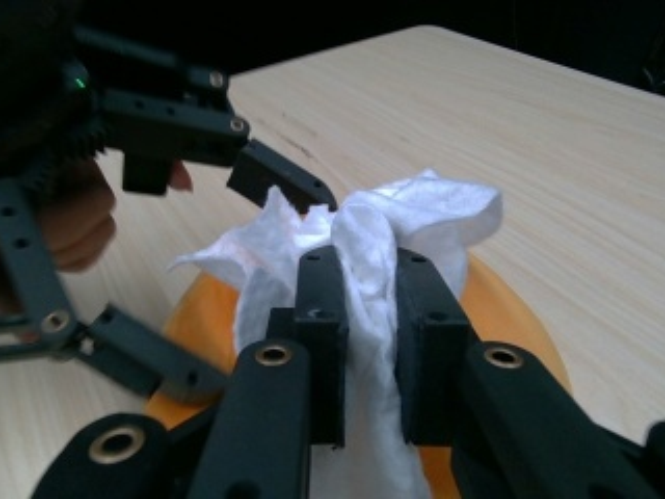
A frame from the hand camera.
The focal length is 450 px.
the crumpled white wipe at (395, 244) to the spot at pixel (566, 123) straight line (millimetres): 389
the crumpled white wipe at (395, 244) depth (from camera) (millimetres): 96
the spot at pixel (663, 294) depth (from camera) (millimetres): 260
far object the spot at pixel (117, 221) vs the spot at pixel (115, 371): spot at pixel (117, 221)
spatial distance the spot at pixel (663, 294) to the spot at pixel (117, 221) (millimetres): 349
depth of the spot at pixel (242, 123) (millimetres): 165
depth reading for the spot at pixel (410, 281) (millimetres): 84
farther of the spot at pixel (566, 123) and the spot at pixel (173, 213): spot at pixel (566, 123)
